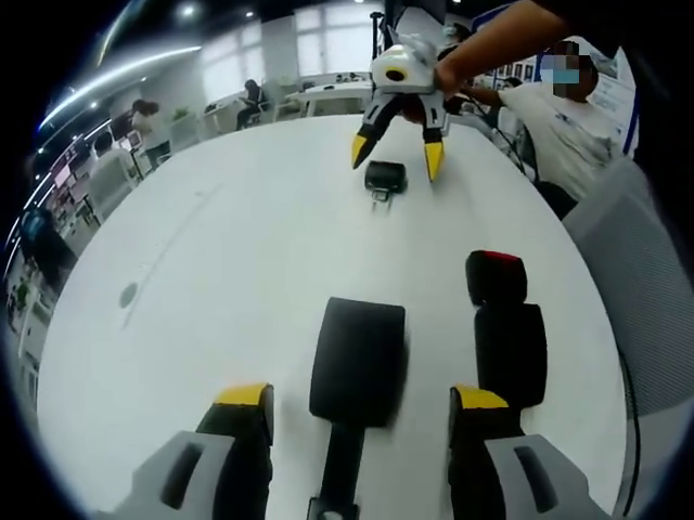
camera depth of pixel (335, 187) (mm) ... 297
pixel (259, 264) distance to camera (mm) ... 215
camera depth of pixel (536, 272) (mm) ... 194
